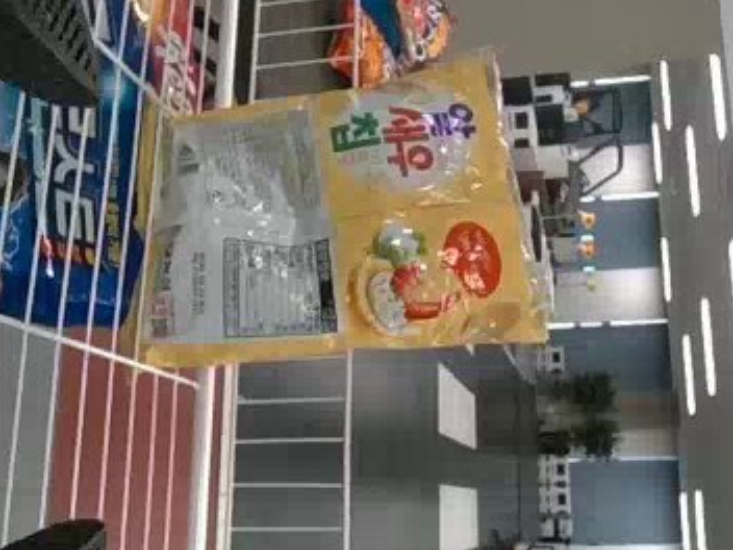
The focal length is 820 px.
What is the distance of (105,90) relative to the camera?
51.4 centimetres

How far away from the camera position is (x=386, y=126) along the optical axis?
49.0 cm

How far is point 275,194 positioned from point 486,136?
0.131 metres

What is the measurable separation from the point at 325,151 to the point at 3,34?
1.155 ft

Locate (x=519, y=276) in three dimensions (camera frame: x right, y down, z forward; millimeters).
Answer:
(90, 1, 479)

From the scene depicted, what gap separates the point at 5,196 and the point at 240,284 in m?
0.144

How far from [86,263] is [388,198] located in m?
0.187

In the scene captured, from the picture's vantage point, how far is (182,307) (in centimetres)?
46.9

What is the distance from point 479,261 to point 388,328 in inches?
2.60

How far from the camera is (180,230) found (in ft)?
1.563

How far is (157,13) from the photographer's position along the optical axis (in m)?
0.546

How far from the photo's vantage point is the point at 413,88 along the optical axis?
0.506 meters

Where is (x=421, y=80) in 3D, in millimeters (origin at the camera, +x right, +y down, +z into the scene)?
(35, -120, 510)

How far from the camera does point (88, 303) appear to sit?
50.9 cm

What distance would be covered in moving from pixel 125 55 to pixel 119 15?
0.076 ft

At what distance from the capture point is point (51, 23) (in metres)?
0.144

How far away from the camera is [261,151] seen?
1.649ft

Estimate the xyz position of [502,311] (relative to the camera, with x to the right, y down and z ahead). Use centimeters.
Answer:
(8.0, 2.2, 47.7)
